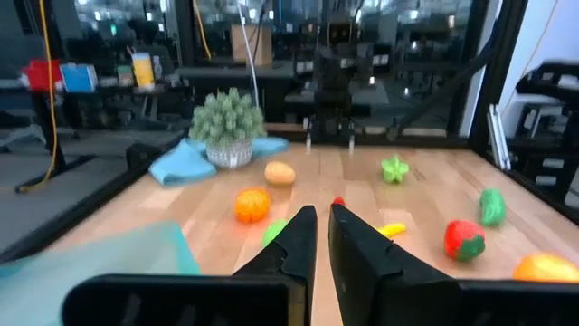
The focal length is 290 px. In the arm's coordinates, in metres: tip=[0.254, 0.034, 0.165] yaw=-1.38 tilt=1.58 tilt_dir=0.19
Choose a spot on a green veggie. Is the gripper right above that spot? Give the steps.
Green veggie: at (491, 200)
Going straight down, the gripper lands: below the image
Error right in the image ≈ 0.284 m
Error up in the image ≈ 0.286 m
Image right, in the arm's axes = (cos(yaw), sin(yaw)) = (cos(-1.38), sin(-1.38)) = (0.190, -0.982)
Image up, in the arm's axes = (-sin(yaw), cos(yaw)) = (0.982, 0.190)
Move = error right × image right + error up × image up = 0.284 × (0.190, -0.982) + 0.286 × (0.982, 0.190) = (0.335, -0.225) m
Target = tip + move = (0.254, 0.034) + (0.335, -0.225) = (0.589, -0.191) m
Distance to move = √(0.335² + (-0.225)²) = 0.404 m
Lined up (within 0.02 m)? 0.404 ≥ 0.02, so no
